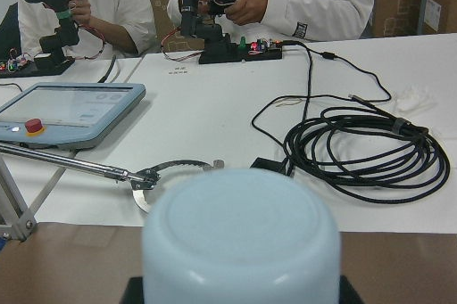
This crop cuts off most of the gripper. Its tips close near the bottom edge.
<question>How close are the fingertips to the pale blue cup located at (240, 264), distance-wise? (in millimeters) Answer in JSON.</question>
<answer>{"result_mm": 64}</answer>
